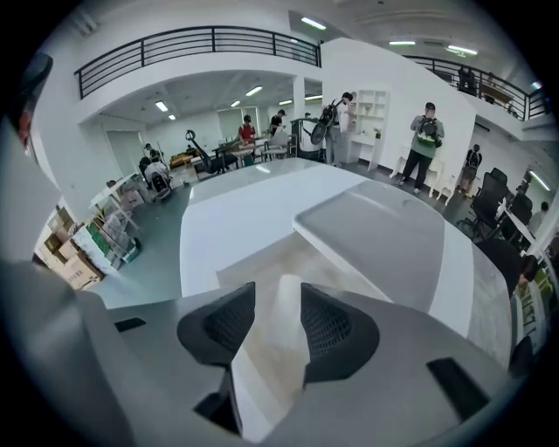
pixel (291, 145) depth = 283.8 cm
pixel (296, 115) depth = 297.6 cm
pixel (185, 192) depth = 214.5 cm
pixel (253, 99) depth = 472.3 cm
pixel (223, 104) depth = 449.8 cm
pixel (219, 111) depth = 499.6 cm
